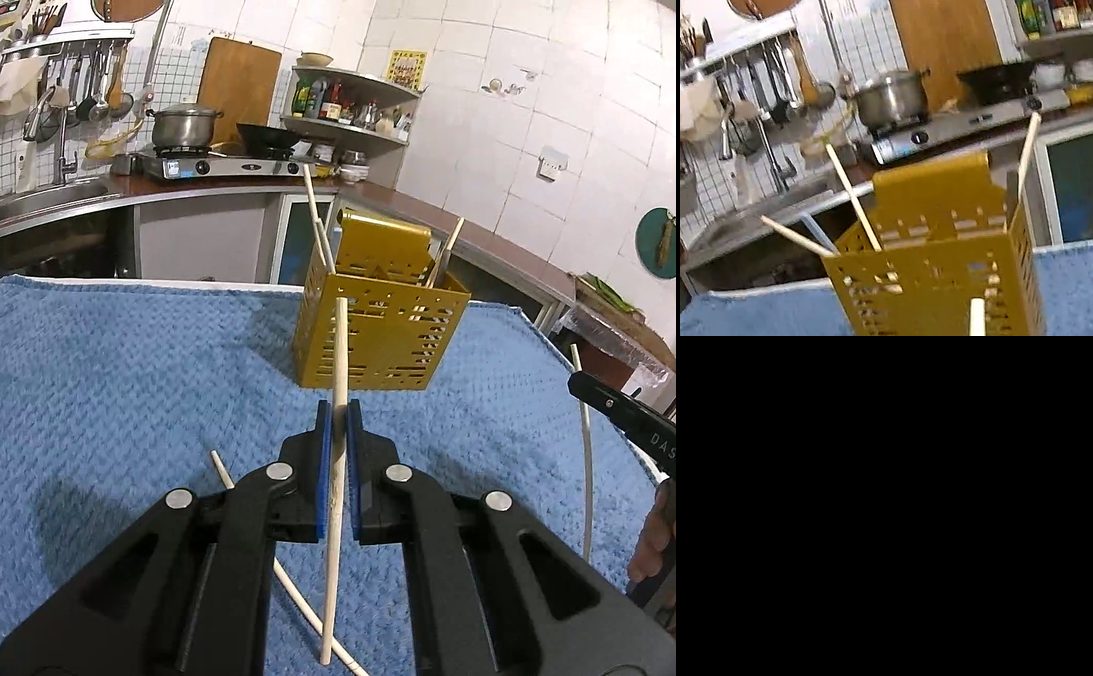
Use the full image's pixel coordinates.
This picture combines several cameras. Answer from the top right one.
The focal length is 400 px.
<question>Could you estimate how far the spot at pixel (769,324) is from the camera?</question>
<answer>around 50.4cm</answer>
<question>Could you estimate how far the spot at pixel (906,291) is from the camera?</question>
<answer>around 28.3cm</answer>
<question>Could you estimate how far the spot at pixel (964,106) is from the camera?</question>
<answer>around 157.4cm</answer>
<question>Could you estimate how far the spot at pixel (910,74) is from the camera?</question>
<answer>around 133.3cm</answer>
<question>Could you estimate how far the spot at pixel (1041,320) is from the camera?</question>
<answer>around 30.1cm</answer>
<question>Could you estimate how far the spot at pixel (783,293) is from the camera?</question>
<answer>around 58.8cm</answer>
